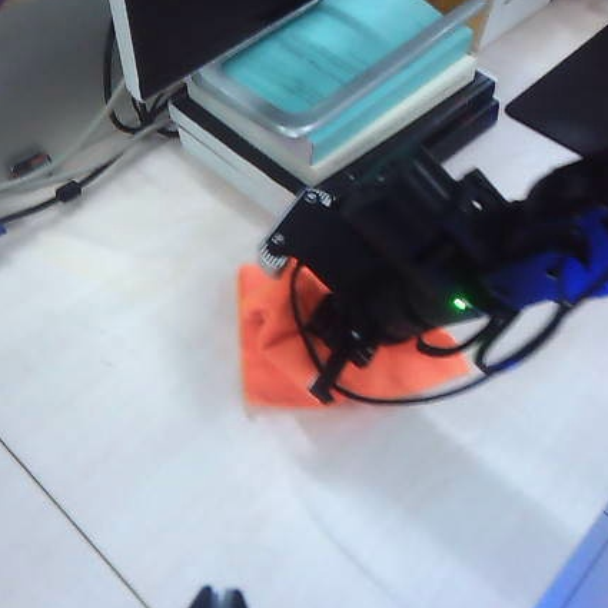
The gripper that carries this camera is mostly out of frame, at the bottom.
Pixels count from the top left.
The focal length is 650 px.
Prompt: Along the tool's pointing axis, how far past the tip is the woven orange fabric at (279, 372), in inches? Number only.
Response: 14.5

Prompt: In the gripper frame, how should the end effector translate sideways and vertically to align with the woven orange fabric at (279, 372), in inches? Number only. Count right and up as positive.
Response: [0.1, -7.5]

